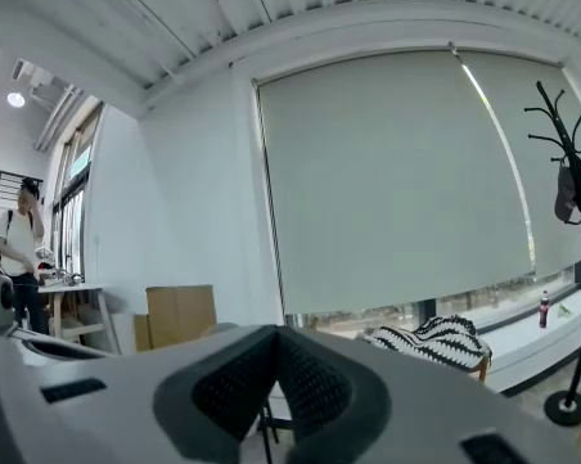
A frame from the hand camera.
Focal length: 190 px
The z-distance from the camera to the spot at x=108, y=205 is 1.6 m.
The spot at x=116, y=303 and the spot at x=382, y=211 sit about 2.4 m from each other.
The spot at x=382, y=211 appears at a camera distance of 1.1 m.
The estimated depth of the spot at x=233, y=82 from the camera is 1.2 m.
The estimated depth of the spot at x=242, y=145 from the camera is 1.2 m.
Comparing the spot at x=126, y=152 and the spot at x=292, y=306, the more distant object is the spot at x=126, y=152.
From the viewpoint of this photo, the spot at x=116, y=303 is 1.4 m away.
